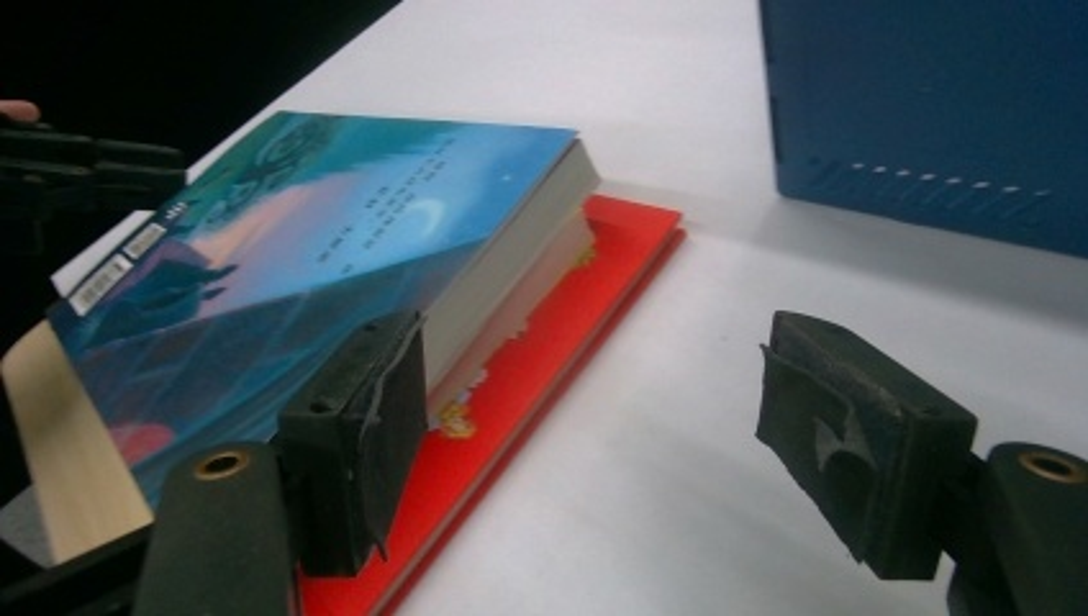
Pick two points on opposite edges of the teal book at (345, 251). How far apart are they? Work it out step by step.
Actual span ≈ 20.6 cm
Edge pixels: (89, 389), (571, 131)
Span in pixels = sqrt((571 - 89)^2 + (389 - 131)^2) = 547 px
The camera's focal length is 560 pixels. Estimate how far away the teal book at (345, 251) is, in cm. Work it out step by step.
Depth = focal length * actual span / span in pixels = 560 * 20.6 / 547 = 21.1 cm
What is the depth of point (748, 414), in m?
0.154
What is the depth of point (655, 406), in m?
0.166
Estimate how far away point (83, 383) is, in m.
0.218
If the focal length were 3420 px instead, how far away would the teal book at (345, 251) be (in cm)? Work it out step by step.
Depth = focal length * actual span / span in pixels = 3420 * 20.6 / 547 = 128.8 cm
